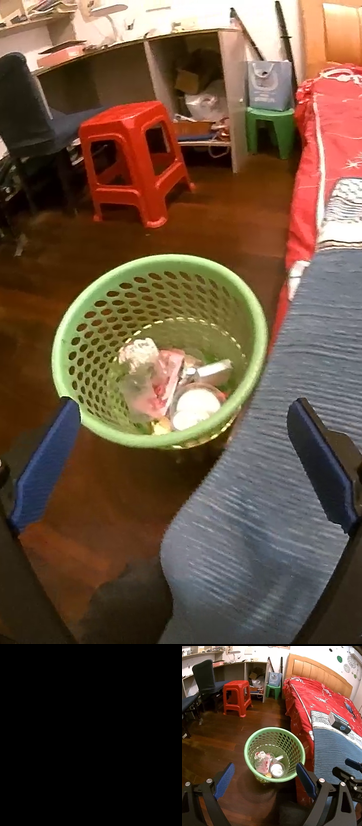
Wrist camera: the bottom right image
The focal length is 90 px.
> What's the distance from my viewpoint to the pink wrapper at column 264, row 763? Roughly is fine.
19 in, roughly.
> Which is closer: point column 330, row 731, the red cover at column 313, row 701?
Point column 330, row 731, it seems.
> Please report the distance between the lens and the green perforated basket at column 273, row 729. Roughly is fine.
Roughly 17 in from the viewpoint.
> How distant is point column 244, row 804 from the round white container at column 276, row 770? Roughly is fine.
They're about 15 in apart.
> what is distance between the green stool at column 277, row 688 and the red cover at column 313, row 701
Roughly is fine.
approx 43 in
